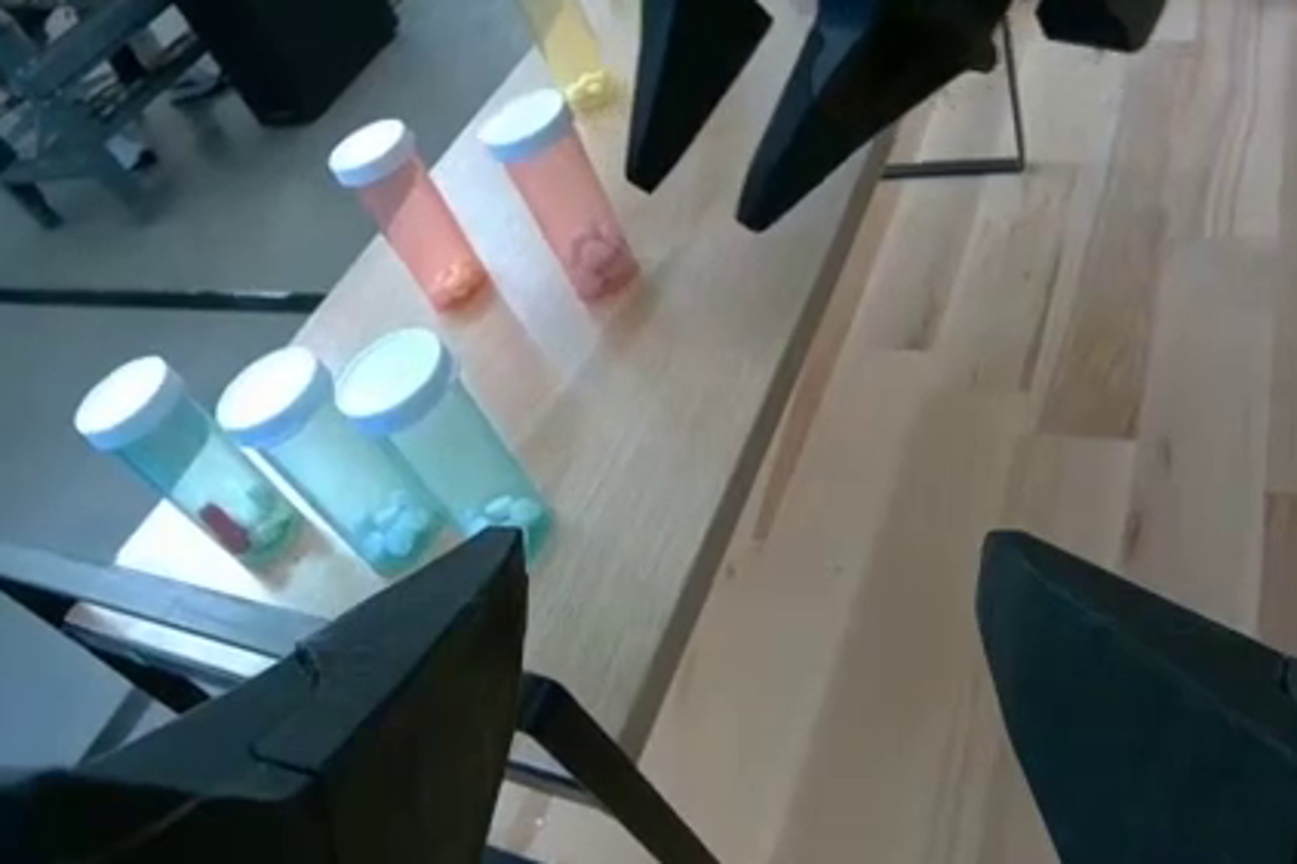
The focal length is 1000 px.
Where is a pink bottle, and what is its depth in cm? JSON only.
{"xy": [530, 136], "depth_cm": 27.9}
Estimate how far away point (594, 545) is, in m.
0.244
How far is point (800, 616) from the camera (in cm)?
38.0
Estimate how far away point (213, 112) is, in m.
3.682
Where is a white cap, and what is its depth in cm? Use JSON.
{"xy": [401, 376], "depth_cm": 22.2}
